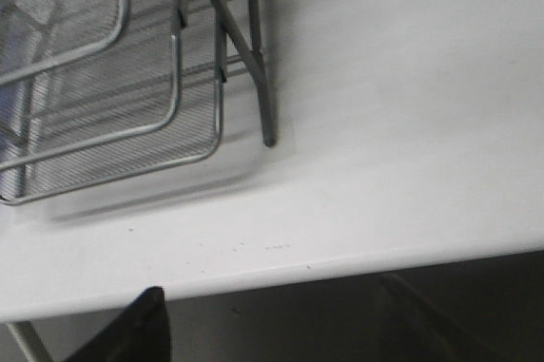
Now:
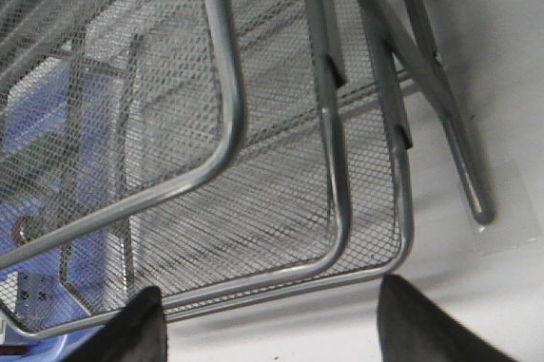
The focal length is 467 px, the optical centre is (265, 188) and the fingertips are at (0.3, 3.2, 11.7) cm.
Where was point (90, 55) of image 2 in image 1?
[19, 5]
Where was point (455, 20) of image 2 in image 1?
[277, 34]
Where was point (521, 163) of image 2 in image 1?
[294, 116]
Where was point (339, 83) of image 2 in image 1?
[183, 25]
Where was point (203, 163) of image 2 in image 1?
[102, 39]
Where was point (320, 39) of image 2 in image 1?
out of view
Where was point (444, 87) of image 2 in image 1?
[259, 65]
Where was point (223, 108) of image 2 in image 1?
[119, 2]
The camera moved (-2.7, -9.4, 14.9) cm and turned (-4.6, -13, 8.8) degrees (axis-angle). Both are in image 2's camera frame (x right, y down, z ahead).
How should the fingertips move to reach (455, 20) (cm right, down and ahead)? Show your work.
Same point in image 1: (277, 34)
Lens distortion: small
Corrected for the turn = (277, 34) rotated by (4.6, 13, -8.8) degrees = (359, -22)
Parallax in x = 359 - 455 = -96 px
Pixels from centre = 359 - 265 = 94 px
Depth = (focal length * move right - pixels from centre * move ahead) / parallax = (467 * (-2.7) - 94 * 14.9) / (-96) = (-1260.9 - 1400.6) / (-96) = -2661.5 / (-96) = 27.7 cm
Right of the camera: about 11.1 cm
Down from the camera: about -9.9 cm
Offset = (right, down, depth) - fingertips = (11.1, -9.9, 27.7) - (0.3, 3.2, 11.7) = (10.8, -13.1, 16.0) cm
Is that point where the fingertips would close? no
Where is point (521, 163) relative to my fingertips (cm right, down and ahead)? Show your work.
Same point in image 1: (294, 116)
Lens distortion: small
Corrected for the turn = (294, 116) rotated by (4.6, 13, -8.8) degrees = (390, 61)
Parallax in x = 390 - 521 = -131 px
Pixels from centre = 390 - 265 = 125 px
Depth = (focal length * move right - pixels from centre * move ahead) / parallax = (467 * (-2.7) - 125 * 14.9) / (-131) = (-1260.9 - 1862.5) / (-131) = -3123.4 / (-131) = 23.8 cm
Right of the camera: about 12.9 cm
Down from the camera: about -1.2 cm
Offset = (right, down, depth) - fingertips = (12.9, -1.2, 23.8) - (0.3, 3.2, 11.7) = (12.6, -4.4, 12.1) cm
Is that point where the fingertips would close? no
